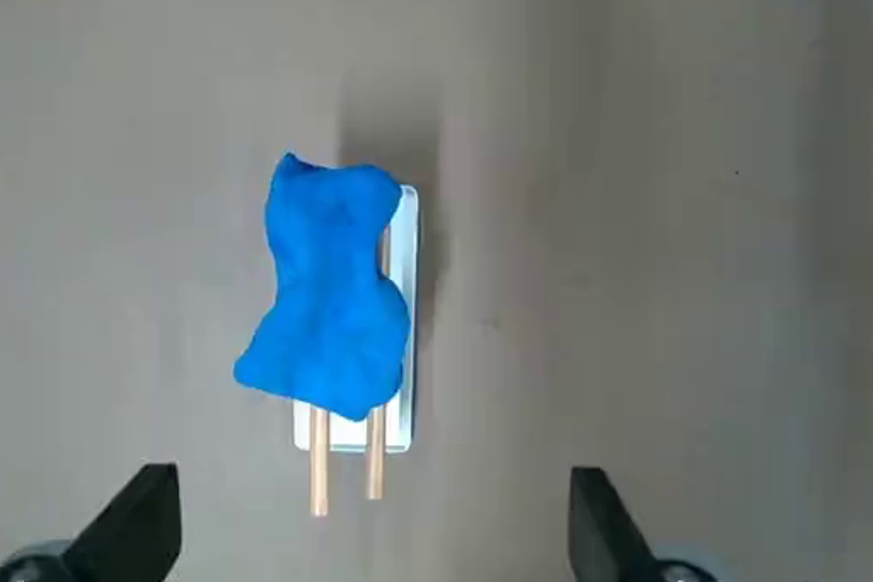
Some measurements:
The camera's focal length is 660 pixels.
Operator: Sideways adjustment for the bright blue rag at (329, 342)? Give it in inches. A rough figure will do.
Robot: Left: 2 inches.
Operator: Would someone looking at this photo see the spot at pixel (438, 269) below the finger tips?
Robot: No.
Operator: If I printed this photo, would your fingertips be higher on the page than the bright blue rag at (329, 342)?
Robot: No.
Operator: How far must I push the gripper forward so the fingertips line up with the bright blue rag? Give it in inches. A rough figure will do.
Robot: ~10 inches.
